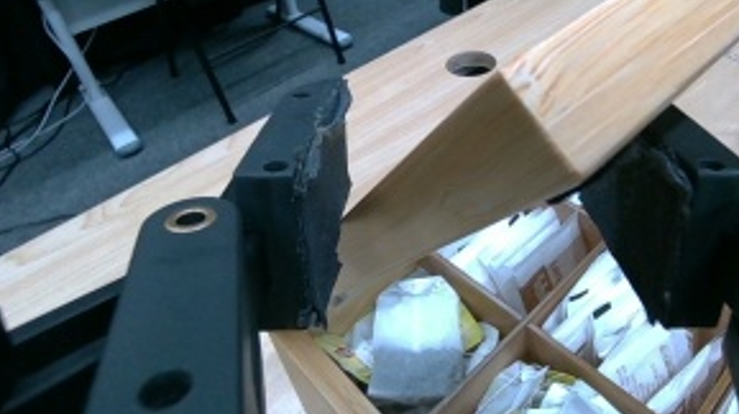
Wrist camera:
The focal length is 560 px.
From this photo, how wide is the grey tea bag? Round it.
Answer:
4 cm
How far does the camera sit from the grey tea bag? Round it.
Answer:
24 cm
